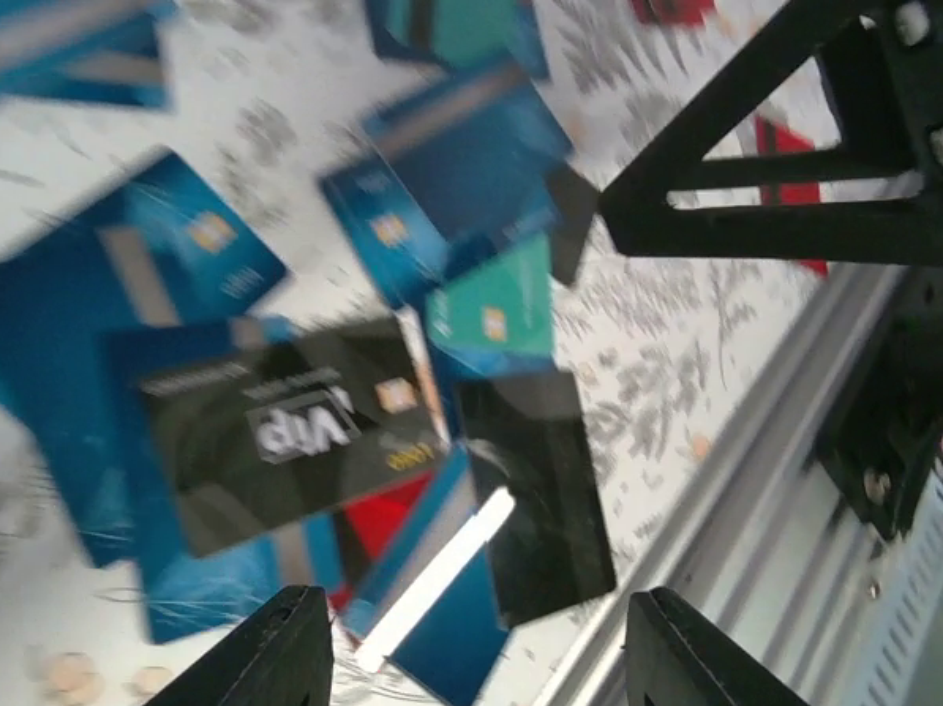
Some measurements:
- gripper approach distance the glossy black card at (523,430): 15 centimetres.
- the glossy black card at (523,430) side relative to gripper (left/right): Right.
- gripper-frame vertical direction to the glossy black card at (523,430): Down.
